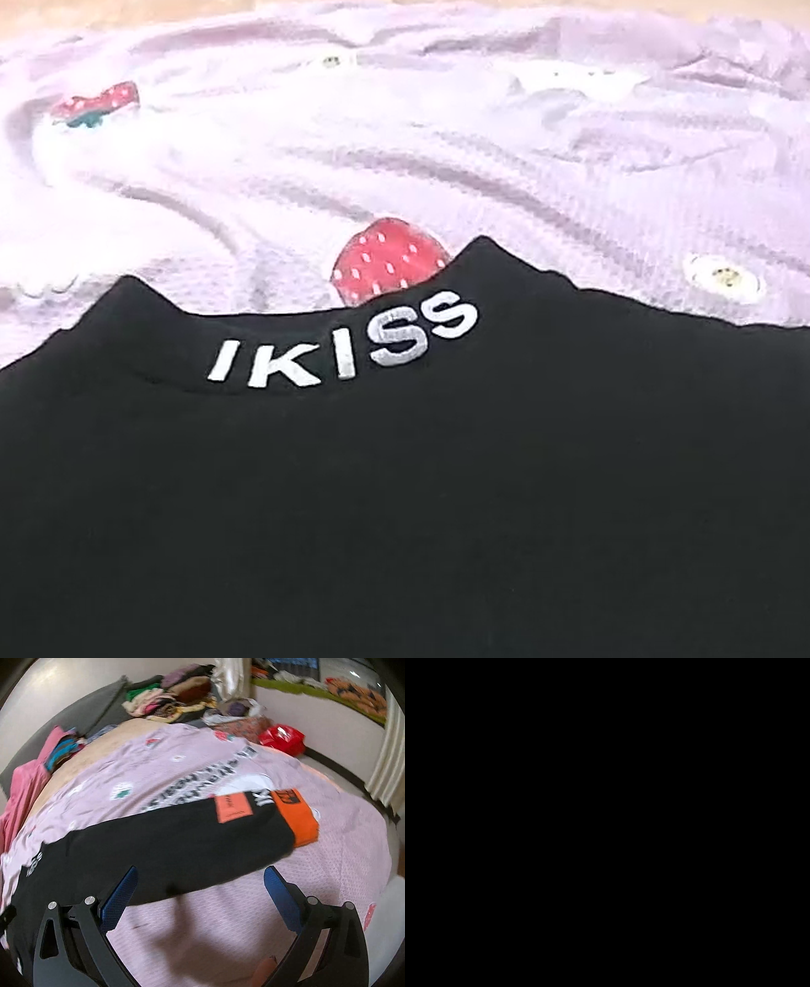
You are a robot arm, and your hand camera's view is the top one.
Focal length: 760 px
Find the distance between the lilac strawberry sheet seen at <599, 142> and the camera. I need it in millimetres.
The depth is 386 mm.

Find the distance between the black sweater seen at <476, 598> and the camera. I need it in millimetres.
The depth is 183 mm.

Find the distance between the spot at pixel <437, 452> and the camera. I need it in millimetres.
The depth is 219 mm.

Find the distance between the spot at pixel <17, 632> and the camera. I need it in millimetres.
The depth is 168 mm.

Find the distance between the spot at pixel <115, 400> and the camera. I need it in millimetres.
The depth is 230 mm.

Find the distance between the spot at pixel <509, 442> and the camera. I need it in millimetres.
The depth is 222 mm.

